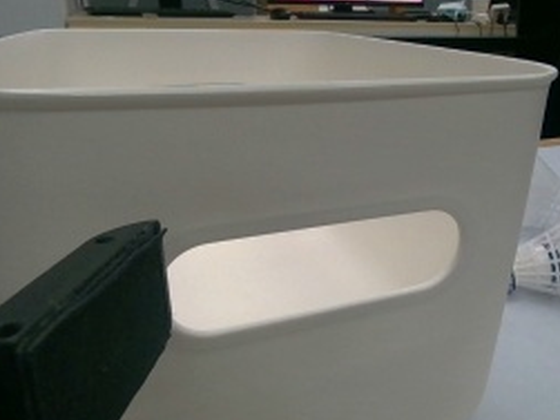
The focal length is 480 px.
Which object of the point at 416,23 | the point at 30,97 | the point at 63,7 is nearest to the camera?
the point at 30,97

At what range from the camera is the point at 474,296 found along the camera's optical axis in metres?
0.156

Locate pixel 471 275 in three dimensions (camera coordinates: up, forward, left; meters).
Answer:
(-0.022, 0.151, -0.063)

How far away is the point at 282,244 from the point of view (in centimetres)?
34.8

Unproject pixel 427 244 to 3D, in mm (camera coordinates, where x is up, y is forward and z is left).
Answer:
(-17, 234, -73)

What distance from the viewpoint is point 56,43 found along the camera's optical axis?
12.07 inches

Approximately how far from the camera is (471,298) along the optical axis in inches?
6.13

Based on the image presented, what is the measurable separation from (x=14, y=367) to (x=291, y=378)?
0.098 m

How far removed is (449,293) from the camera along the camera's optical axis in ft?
0.492

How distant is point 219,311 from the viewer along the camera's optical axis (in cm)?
27.5

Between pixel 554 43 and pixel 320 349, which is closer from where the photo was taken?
pixel 320 349

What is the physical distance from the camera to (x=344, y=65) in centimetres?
30.3

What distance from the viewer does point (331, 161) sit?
0.118 m

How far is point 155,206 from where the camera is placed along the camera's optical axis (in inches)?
4.41

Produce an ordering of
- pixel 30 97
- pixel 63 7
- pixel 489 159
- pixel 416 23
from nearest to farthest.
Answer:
pixel 30 97, pixel 489 159, pixel 63 7, pixel 416 23

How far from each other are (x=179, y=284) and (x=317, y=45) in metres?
0.185

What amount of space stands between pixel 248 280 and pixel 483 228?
0.183 meters

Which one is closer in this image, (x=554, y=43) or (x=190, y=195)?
(x=190, y=195)

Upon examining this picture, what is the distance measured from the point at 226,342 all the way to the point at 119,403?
56mm

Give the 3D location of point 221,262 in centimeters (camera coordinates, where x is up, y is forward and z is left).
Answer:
(-3.5, 33.0, 3.7)

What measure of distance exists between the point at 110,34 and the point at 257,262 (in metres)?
0.174

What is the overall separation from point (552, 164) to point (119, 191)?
556 mm

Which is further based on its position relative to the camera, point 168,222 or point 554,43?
point 554,43
